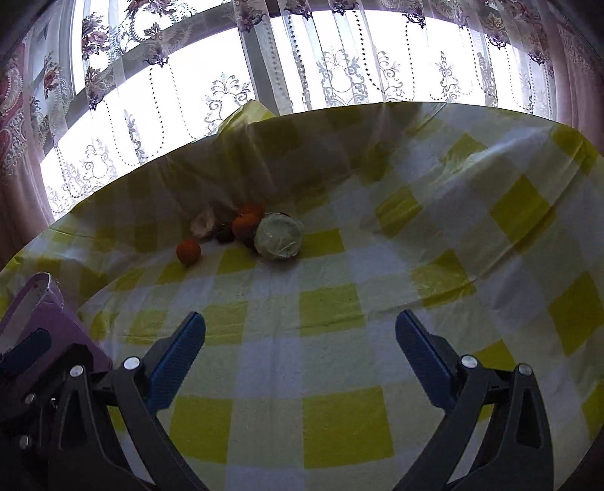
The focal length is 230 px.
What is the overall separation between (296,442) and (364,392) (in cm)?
6.0

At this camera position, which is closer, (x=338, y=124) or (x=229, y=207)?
(x=338, y=124)

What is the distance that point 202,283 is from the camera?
0.288 metres

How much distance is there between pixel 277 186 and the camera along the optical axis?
396 mm

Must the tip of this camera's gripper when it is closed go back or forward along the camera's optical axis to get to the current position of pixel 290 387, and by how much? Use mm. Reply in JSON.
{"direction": "forward", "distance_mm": 26}

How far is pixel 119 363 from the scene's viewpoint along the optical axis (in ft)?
0.616

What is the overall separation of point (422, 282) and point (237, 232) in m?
0.258

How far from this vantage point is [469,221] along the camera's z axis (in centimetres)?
19.2

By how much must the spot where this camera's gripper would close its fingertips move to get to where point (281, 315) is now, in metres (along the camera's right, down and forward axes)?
(-0.021, 0.028, 0.089)

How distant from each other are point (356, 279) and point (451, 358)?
17.2cm

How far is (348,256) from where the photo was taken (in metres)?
0.271

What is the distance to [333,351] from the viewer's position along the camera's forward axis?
17.4 centimetres

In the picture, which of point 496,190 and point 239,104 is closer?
point 496,190

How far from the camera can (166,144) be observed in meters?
0.396

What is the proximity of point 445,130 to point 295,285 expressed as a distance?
0.296m

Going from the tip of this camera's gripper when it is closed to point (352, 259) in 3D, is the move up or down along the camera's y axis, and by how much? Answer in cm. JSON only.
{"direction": "up", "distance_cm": 2.4}

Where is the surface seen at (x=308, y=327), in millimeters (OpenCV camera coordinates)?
(7, 70, 200)

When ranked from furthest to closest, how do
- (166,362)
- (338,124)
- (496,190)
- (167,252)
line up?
1. (167,252)
2. (338,124)
3. (496,190)
4. (166,362)

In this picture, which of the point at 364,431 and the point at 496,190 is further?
the point at 496,190

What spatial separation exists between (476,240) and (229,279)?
286 mm

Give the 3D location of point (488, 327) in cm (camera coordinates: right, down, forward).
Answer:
(16.1, 6.8, 14.4)

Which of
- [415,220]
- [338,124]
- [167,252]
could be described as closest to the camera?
[415,220]

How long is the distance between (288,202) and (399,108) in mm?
267

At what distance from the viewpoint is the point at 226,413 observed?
0.464 ft

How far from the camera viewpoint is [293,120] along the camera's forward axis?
1.152ft

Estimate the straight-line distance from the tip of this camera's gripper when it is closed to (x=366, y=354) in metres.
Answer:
0.077

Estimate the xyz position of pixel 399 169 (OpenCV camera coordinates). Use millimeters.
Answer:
(144, -116, 306)
